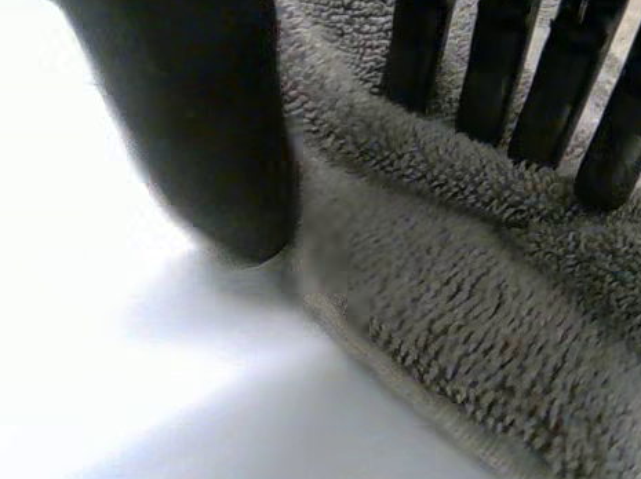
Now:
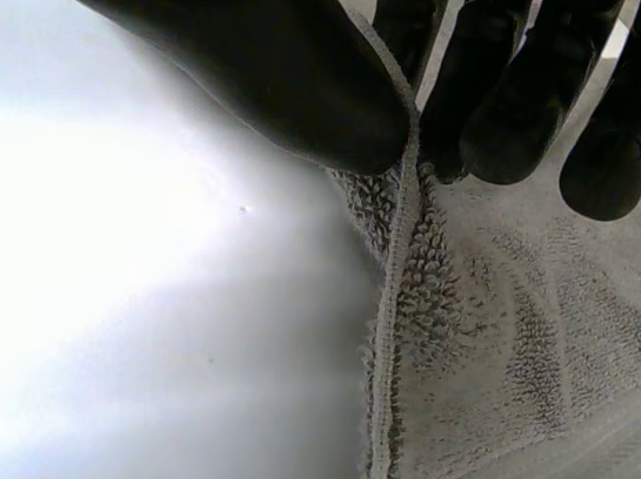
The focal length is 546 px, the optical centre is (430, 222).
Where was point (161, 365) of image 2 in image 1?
out of view
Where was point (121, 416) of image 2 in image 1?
out of view
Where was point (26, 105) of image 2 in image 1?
out of view
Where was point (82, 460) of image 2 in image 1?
out of view
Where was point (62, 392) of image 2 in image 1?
out of view
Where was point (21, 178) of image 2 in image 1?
out of view
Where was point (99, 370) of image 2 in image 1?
out of view
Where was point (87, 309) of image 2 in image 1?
out of view
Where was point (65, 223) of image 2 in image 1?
out of view
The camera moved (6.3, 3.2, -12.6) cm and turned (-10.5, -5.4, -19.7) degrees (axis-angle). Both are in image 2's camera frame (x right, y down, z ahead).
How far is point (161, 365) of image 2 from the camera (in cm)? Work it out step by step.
Match in image 1: out of view, so can't triangulate
Depth ≈ 15.5 cm
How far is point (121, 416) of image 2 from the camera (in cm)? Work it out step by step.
Match in image 1: out of view, so can't triangulate
Depth ≈ 14.4 cm
